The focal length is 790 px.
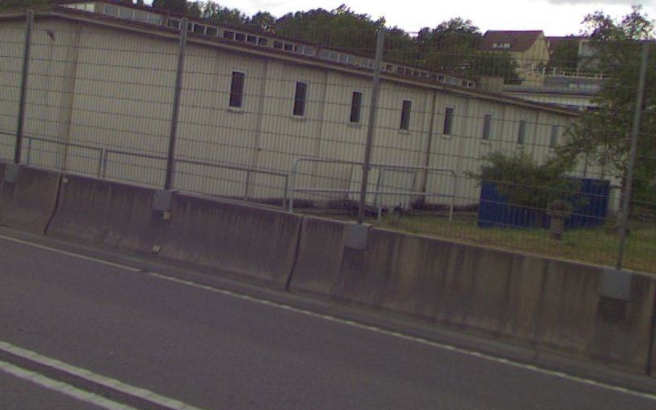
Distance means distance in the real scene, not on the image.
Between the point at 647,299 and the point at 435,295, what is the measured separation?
1888mm

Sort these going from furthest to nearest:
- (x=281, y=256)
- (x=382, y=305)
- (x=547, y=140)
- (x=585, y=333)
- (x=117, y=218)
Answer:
1. (x=547, y=140)
2. (x=117, y=218)
3. (x=281, y=256)
4. (x=382, y=305)
5. (x=585, y=333)

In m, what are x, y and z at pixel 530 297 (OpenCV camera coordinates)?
(1.92, 0.84, 8.23)

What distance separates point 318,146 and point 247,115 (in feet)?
14.6

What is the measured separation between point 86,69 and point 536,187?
16151 millimetres

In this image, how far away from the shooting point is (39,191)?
34.0 ft

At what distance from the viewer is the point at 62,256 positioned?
8864 mm

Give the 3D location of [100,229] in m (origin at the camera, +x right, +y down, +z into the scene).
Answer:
(-2.92, 0.31, 9.91)

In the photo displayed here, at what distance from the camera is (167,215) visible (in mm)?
9642

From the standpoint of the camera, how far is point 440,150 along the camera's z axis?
4224 cm

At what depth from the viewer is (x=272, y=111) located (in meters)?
32.8

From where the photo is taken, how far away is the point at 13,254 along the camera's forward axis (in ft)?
27.9

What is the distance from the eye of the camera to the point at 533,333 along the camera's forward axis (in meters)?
8.08

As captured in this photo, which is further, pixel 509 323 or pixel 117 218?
pixel 117 218

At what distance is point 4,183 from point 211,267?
3.54 m

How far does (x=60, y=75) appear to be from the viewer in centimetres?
2527

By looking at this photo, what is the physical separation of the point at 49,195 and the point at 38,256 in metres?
1.91

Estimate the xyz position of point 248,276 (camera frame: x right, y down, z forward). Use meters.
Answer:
(-0.92, 0.79, 9.07)

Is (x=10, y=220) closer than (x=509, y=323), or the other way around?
(x=509, y=323)

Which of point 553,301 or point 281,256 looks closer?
point 553,301

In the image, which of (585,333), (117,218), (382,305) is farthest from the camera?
(117,218)

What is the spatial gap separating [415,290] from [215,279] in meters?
2.21

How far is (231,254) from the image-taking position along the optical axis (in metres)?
9.25
